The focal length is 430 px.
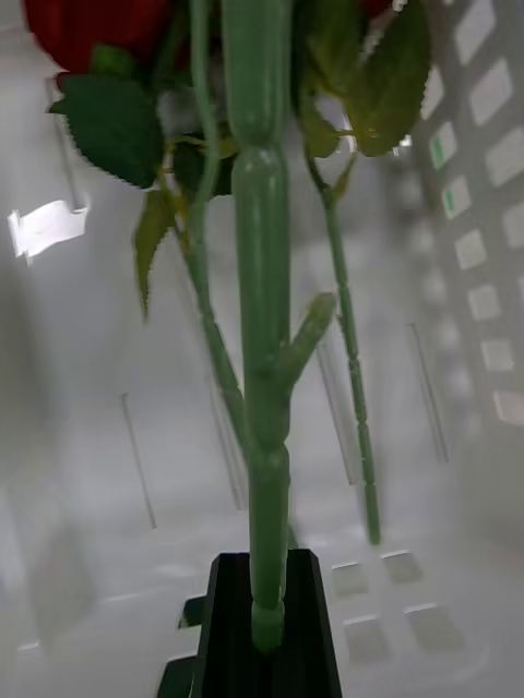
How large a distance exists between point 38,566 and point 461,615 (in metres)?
0.199

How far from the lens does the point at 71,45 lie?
0.582ft

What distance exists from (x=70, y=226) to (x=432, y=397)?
0.700 feet

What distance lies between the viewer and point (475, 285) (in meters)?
0.200

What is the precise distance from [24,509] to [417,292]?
0.233m

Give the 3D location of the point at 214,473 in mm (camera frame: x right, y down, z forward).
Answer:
(-22, 66, 228)

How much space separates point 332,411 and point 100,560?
0.148 metres

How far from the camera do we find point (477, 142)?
0.174 meters

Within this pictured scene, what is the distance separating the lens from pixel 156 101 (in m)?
0.180

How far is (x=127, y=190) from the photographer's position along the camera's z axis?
229mm

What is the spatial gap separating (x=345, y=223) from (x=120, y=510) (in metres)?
0.195

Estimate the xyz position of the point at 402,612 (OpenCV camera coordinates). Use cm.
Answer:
(5.9, 10.7, 17.3)

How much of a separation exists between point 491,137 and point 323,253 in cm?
8.7

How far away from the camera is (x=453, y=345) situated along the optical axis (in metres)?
0.218

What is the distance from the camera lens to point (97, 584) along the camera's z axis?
0.229 meters

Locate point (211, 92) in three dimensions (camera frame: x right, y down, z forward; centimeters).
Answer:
(-2.3, -13.1, 21.6)

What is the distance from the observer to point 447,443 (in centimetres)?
22.0

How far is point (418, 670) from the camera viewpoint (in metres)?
0.144
